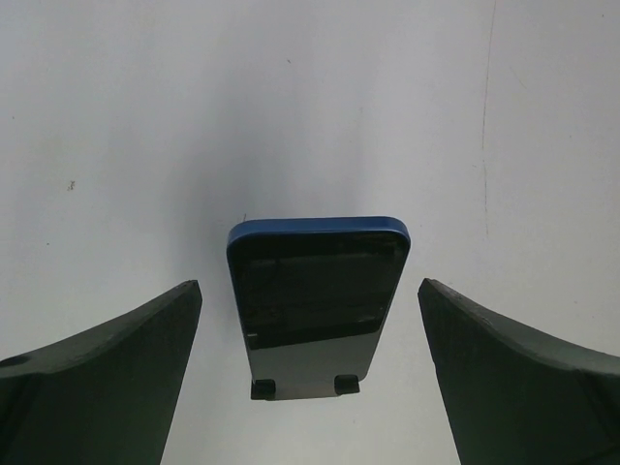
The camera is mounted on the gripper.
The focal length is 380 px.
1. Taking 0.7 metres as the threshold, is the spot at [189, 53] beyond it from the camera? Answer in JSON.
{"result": false}
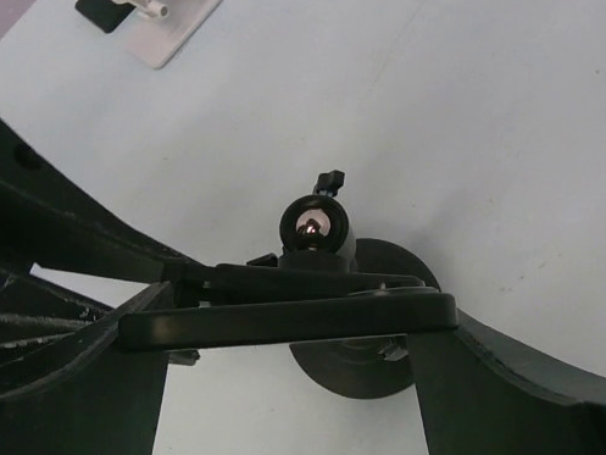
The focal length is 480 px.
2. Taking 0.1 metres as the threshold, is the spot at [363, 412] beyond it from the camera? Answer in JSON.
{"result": true}
